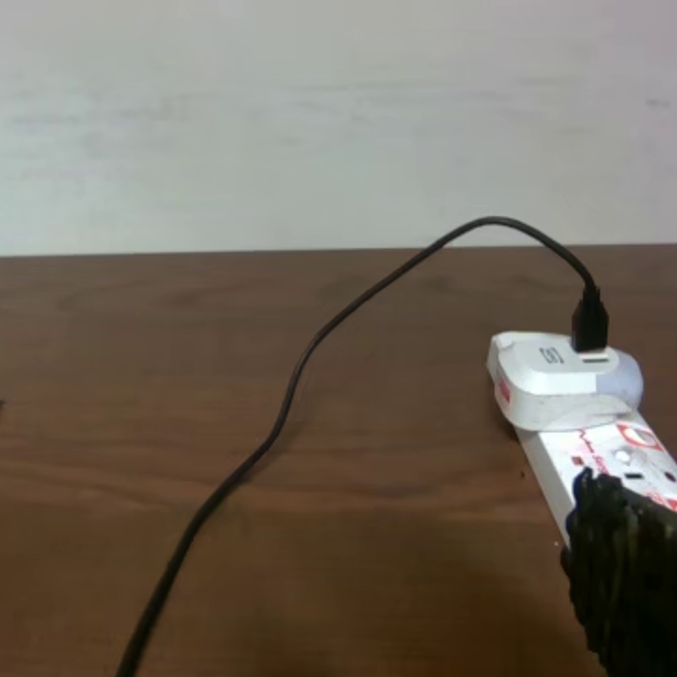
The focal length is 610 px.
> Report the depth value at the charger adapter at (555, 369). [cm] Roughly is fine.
32cm
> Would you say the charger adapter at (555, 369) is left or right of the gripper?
Right
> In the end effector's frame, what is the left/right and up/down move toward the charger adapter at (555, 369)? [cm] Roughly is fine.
16cm to the right; 8cm down
